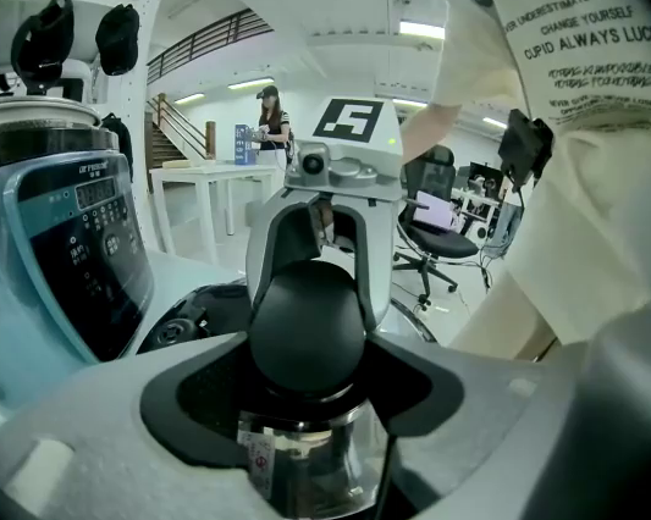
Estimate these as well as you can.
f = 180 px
What's the range from the camera to the spot at pixel (310, 194)? -> About 14.9 cm.
What's nearer the camera in this picture, the spot at pixel (457, 149) or the spot at pixel (320, 309)? -> The closer one is the spot at pixel (320, 309).
Find the distance between the spot at pixel (382, 250) and the camera. -> 12.1 cm or so.
